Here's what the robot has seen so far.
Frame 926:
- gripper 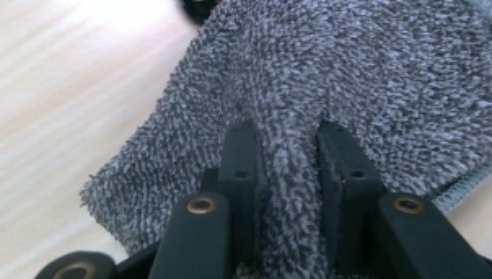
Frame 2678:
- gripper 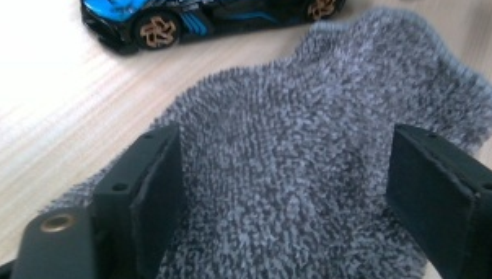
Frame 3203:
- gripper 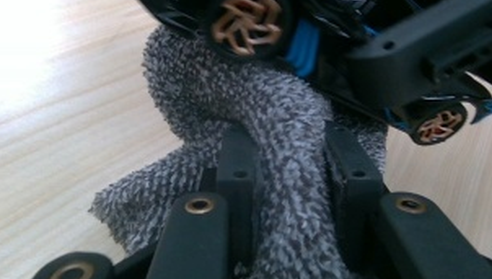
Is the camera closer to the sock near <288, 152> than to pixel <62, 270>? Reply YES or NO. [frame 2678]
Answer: NO.
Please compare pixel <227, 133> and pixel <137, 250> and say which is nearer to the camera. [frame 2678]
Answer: Pixel <137, 250> is the nearer one.
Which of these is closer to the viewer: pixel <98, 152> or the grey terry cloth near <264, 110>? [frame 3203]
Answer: It looks like the grey terry cloth near <264, 110> is nearer.
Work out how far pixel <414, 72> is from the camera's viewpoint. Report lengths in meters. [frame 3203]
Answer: Roughly 0.095 meters.
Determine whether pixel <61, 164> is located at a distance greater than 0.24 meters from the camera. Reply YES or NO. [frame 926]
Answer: NO.
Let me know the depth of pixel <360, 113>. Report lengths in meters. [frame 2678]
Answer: Its depth is about 0.121 meters.
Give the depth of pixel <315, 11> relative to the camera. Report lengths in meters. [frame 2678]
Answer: Looks like 0.191 meters.
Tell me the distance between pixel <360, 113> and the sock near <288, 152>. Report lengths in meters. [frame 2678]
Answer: My estimate is 0.032 meters.
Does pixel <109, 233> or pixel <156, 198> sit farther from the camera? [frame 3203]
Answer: My answer is pixel <109, 233>.
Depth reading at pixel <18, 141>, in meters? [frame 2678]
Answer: 0.140 meters from the camera.
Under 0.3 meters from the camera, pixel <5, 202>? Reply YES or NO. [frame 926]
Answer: YES.
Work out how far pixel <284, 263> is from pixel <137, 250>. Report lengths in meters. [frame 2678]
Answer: The distance is about 0.038 meters.
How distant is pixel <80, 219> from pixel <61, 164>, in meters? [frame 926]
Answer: Close to 0.028 meters.
